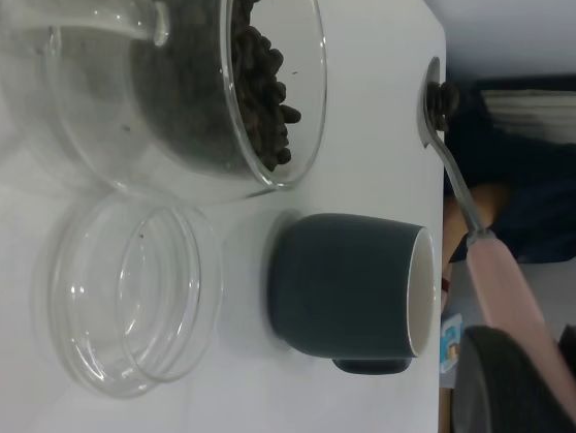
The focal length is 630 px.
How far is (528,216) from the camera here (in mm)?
1270

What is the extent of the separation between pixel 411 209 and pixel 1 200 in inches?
22.89

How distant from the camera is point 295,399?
0.431 m

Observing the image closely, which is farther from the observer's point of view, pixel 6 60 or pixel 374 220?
pixel 374 220

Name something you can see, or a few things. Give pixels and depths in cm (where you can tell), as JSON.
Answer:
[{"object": "spoon", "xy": [502, 288]}, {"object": "grey cup", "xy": [346, 284], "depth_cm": 35.8}]

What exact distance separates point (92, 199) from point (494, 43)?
2.723ft

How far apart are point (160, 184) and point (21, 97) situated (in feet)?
0.260

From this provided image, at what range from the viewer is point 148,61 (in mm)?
206

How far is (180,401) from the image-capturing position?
303 millimetres

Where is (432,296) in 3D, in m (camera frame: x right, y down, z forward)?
(0.095, 0.052, 0.416)

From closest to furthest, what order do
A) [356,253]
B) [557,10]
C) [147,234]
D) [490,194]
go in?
[147,234], [356,253], [557,10], [490,194]

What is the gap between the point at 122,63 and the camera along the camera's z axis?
22.1 cm

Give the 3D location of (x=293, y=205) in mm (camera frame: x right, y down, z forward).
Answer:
(4, -8, 423)

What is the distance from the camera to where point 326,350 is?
1.239ft

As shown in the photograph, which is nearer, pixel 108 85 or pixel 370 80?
pixel 108 85

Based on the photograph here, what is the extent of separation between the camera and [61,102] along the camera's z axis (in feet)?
0.756

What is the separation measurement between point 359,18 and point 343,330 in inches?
11.76

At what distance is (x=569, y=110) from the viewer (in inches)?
44.79
